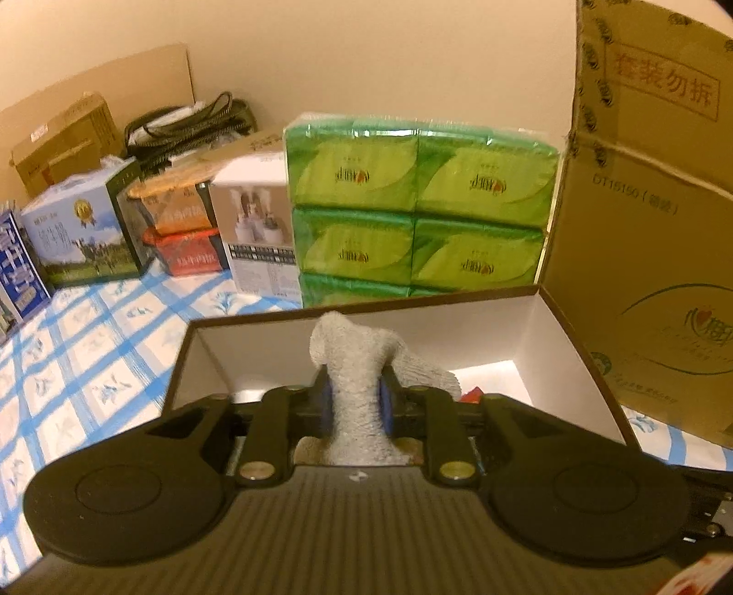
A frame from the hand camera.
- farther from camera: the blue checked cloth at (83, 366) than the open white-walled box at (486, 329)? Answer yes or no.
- Yes
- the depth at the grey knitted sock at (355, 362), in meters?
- About 0.133 m
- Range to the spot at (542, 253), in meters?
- About 0.304 m
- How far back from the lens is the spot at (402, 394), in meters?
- About 0.108 m
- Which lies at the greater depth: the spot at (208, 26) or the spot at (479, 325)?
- The spot at (208, 26)
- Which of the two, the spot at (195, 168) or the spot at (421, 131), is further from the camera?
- The spot at (195, 168)
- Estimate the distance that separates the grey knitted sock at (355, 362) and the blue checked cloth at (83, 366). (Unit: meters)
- About 0.496 m
